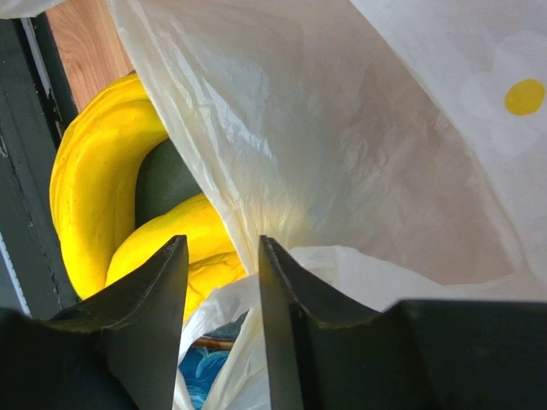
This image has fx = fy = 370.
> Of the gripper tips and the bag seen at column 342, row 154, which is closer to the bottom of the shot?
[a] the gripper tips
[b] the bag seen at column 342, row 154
a
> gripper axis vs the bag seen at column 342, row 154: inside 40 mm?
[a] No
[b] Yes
a
